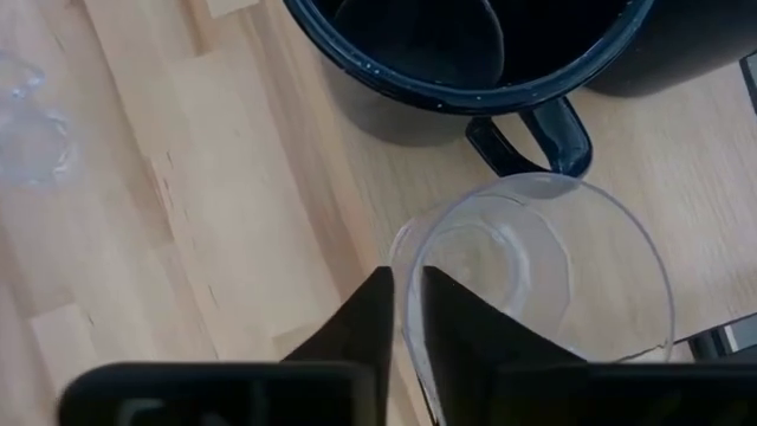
Operator: Swiping the handle at (552,122) toward the gripper: left or right, from the camera's view?
Robot: left
Operator: Would cropping away the left half of this picture keep the handle at (552,122) in view?
Robot: yes
